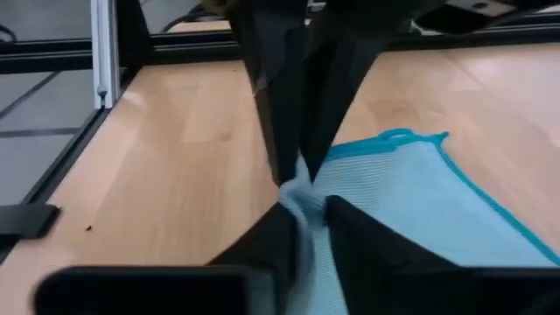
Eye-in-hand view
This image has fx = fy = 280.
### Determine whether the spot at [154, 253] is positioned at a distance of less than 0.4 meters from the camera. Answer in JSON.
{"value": true}

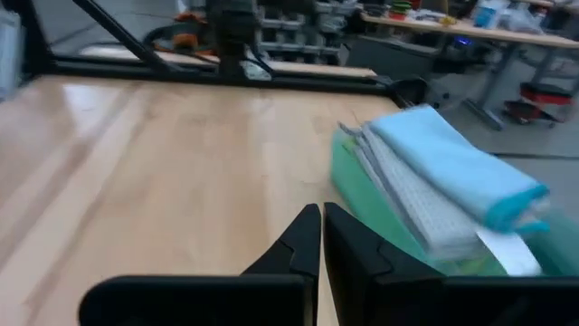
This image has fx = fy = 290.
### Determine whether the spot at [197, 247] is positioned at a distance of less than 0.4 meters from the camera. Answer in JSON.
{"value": true}

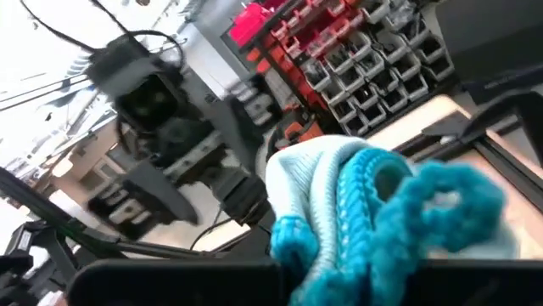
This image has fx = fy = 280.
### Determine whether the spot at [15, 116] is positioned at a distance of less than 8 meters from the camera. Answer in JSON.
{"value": true}

